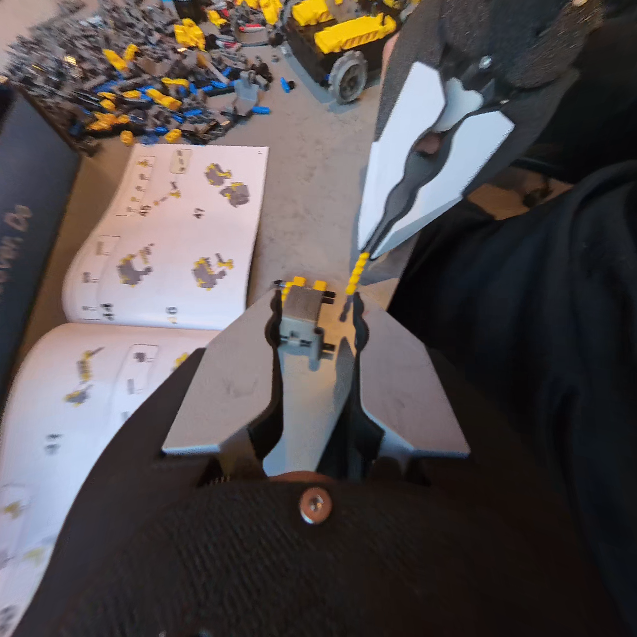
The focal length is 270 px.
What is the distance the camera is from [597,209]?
0.497 feet

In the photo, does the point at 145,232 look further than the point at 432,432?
Yes

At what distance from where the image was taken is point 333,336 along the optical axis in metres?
0.193

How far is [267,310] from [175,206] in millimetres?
178

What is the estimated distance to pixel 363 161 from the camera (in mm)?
247

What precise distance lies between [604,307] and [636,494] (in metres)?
0.076

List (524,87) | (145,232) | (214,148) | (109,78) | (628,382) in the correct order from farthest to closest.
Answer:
(109,78) > (214,148) > (145,232) > (524,87) > (628,382)

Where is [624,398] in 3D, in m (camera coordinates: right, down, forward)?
(0.124, 0.033, 0.108)

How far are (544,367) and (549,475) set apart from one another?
48mm

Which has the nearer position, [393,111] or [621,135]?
[393,111]

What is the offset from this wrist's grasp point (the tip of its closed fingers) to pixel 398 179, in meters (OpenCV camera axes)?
(0.048, -0.068, 0.008)

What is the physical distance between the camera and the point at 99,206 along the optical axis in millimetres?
230

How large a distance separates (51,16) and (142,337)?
444 millimetres

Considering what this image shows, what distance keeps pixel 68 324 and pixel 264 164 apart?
0.662ft

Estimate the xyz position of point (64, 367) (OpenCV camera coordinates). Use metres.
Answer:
(-0.158, 0.030, 0.166)

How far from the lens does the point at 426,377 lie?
82 mm

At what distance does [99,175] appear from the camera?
0.242m

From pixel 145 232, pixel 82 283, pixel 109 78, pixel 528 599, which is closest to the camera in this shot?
pixel 528 599

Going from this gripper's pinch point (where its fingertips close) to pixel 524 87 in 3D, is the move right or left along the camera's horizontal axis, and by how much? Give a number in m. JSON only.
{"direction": "right", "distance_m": 0.105}

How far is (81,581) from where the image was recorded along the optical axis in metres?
0.044

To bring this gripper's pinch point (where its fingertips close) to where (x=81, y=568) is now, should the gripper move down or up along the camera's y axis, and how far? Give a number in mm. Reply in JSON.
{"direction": "down", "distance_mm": 57}

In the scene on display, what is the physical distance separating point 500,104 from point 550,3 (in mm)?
38

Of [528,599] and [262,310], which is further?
[262,310]

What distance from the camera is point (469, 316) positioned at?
0.572 feet

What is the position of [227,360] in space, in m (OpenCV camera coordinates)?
(-0.030, 0.014, 0.088)

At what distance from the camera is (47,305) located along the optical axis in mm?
201

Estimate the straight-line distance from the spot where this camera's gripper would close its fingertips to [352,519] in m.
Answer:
0.116
